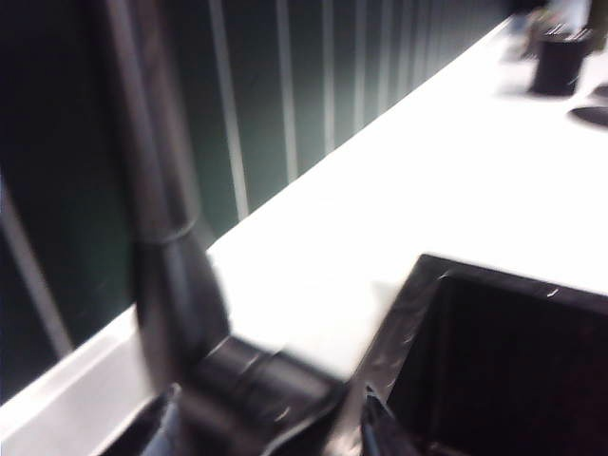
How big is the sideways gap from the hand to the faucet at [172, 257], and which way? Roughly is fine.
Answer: Approximately 4 centimeters to the left.
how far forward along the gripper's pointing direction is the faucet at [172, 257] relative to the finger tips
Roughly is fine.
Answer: About 7 centimeters.
